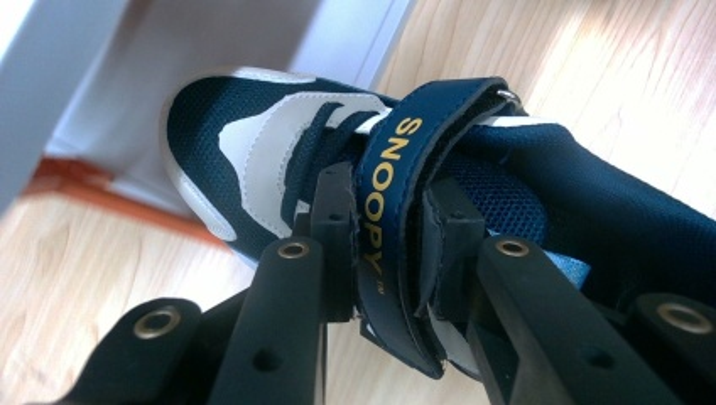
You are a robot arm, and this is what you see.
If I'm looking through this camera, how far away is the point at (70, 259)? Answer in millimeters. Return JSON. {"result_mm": 256}
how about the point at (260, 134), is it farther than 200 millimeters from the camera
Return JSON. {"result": false}
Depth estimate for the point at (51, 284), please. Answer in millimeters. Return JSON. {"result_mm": 256}
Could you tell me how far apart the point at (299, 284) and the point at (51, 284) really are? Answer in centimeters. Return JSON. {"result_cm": 28.2}
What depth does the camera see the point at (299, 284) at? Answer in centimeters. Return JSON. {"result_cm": 6.7}
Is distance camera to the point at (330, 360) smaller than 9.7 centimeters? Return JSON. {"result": false}
